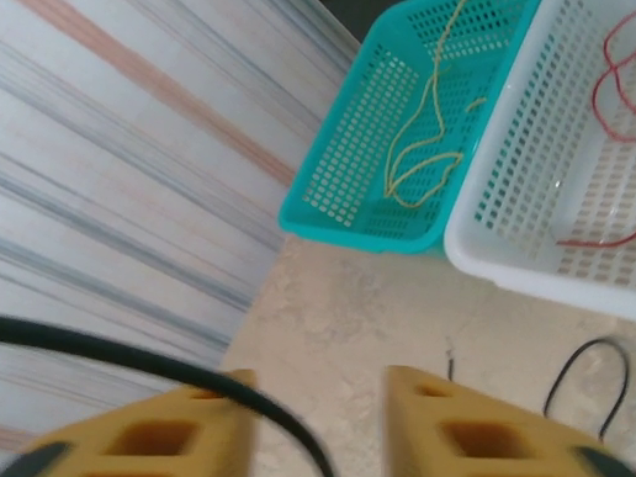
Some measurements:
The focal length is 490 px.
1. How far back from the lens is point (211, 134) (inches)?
about 29.6in
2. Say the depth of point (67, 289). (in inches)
about 26.5in
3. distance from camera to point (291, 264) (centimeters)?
about 73.5cm
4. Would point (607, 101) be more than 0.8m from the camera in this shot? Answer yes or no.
no
